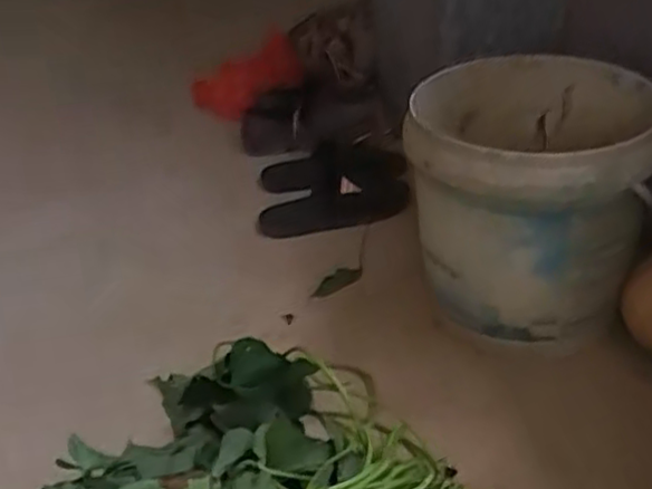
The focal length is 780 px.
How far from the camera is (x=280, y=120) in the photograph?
145.6 centimetres

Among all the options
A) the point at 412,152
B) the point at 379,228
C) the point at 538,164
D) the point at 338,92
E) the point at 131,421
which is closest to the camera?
the point at 538,164

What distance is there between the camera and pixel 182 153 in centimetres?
161.3

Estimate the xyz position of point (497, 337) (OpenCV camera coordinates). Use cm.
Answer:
(22.0, 12.0, 99.7)

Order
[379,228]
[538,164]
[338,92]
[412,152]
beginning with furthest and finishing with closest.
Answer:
[338,92]
[379,228]
[412,152]
[538,164]

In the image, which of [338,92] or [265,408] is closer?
[265,408]

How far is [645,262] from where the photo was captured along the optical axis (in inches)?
37.24

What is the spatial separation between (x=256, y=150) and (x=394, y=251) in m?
0.370

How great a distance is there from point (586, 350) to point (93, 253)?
0.780m

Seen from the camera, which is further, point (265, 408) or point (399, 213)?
point (399, 213)

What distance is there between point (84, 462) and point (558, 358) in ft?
1.865

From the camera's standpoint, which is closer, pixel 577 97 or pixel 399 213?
pixel 577 97

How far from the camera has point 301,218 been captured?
1.290m

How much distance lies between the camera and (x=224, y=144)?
5.007ft

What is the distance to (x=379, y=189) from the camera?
52.64 inches

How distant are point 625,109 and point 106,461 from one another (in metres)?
0.764

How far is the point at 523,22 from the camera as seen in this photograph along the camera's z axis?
123.8 centimetres

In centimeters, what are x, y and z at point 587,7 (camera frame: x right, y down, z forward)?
(44.7, -40.5, 132.0)

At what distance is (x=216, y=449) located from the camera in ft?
2.759

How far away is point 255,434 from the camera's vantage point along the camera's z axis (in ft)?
2.641

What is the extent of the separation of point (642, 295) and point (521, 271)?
0.152 meters

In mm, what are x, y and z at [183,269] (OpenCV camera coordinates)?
(-227, 40, 1249)

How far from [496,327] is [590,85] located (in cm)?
35.5
